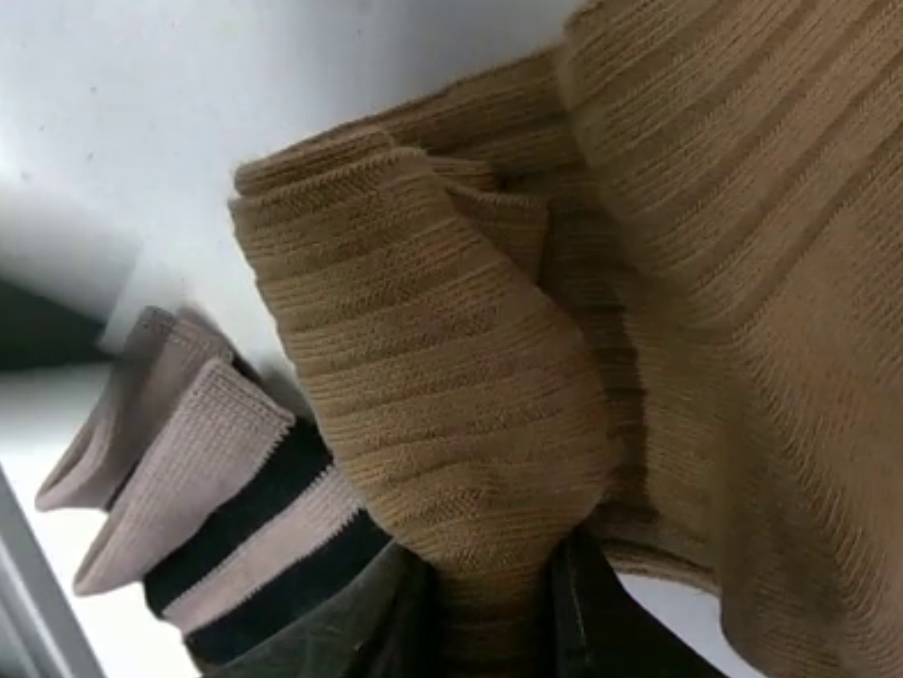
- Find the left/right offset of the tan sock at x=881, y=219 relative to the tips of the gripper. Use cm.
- 4.5 centimetres right.
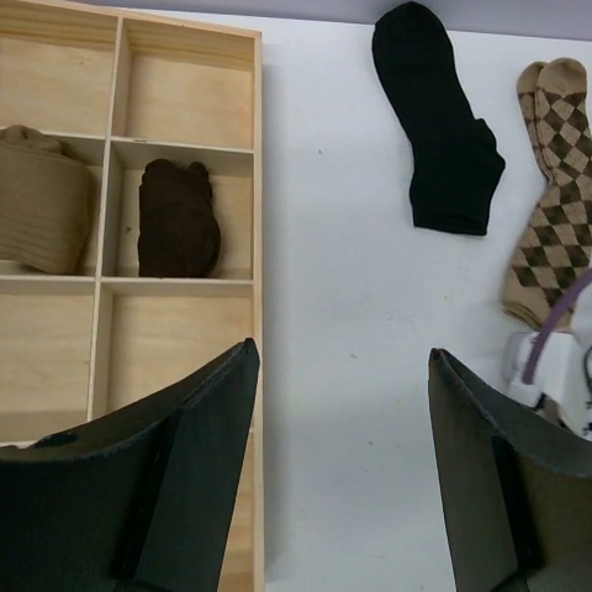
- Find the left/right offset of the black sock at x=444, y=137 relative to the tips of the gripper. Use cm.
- 8.3 centimetres right.
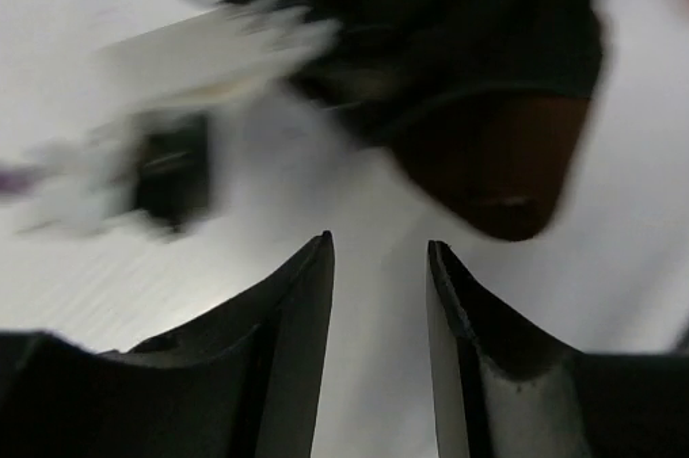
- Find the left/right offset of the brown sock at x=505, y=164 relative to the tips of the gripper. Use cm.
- 4.6 centimetres right.
